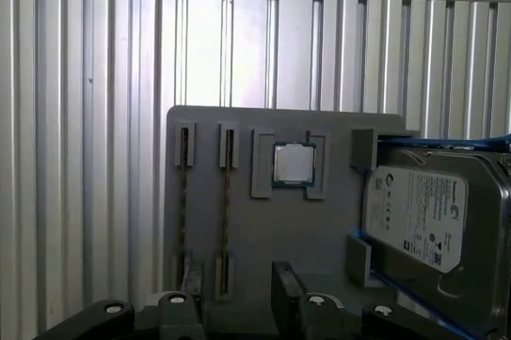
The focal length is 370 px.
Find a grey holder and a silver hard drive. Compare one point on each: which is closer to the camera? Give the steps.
Grey holder: at (288, 239), depth ≈ 32.3 cm
Silver hard drive: at (433, 229), depth ≈ 22.9 cm
Compare the depths: 22.9 < 32.3
Closer to the camera: silver hard drive
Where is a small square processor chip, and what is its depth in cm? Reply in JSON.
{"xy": [294, 162], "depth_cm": 30.8}
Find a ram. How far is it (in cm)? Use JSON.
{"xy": [225, 209], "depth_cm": 31.6}
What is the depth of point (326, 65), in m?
0.325
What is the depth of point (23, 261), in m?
0.323
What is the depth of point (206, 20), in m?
0.318
